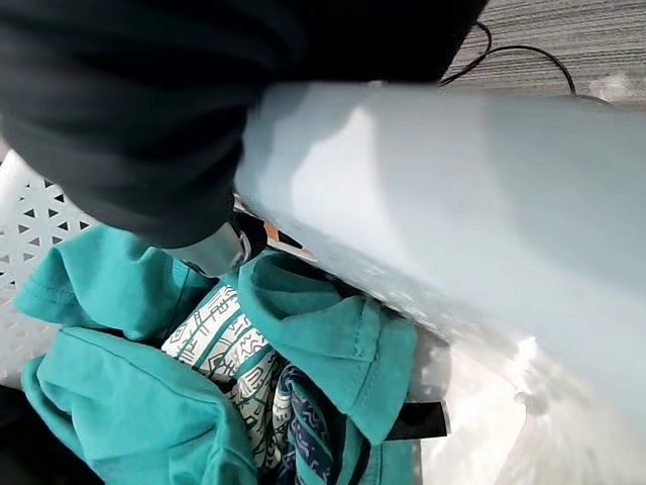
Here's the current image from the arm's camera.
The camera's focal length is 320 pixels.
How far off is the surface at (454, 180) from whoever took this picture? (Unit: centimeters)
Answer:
4.4 cm.
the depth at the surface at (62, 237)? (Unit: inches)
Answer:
7.4 in.
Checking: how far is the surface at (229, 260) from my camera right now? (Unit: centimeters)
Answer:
8.9 cm.
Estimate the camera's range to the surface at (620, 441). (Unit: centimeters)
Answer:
7.1 cm.
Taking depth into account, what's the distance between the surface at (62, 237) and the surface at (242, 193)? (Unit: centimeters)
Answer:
17.8 cm.
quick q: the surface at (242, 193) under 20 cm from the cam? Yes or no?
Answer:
Yes.
